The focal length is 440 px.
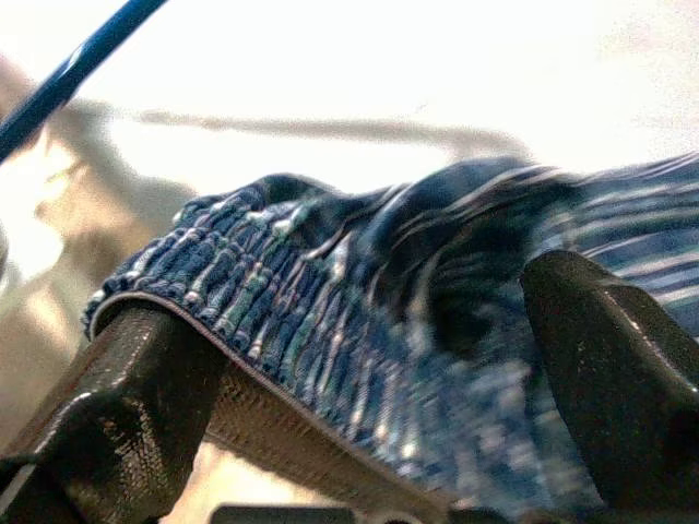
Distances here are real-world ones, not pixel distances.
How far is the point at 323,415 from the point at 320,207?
5.3cm

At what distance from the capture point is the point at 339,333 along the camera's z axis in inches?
4.17

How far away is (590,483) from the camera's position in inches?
3.51

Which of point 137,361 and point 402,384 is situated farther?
point 402,384

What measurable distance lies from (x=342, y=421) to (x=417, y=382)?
0.029m

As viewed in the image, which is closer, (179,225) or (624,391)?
(624,391)

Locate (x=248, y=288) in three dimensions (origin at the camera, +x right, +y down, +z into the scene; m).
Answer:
(-0.020, 0.006, 0.087)

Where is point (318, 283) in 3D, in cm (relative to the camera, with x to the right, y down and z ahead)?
(-0.8, 0.6, 10.8)

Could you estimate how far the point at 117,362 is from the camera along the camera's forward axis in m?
0.062

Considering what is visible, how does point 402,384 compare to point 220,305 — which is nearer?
point 220,305

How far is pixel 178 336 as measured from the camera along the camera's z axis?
7.1 cm

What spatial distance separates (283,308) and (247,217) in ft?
0.072

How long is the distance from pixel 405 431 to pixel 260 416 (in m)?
0.033

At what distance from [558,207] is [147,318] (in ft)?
0.404

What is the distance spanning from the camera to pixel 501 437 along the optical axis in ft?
0.338

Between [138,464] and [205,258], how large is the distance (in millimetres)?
35

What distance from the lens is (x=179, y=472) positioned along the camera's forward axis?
72mm

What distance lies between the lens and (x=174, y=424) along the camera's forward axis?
0.069 m

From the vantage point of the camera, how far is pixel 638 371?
62 mm

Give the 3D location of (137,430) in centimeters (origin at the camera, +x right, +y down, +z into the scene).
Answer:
(-3.0, 2.4, 6.2)

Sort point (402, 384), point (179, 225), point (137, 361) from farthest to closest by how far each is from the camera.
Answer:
1. point (402, 384)
2. point (179, 225)
3. point (137, 361)

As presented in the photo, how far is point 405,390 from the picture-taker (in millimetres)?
111

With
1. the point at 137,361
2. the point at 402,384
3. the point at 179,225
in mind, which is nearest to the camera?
the point at 137,361
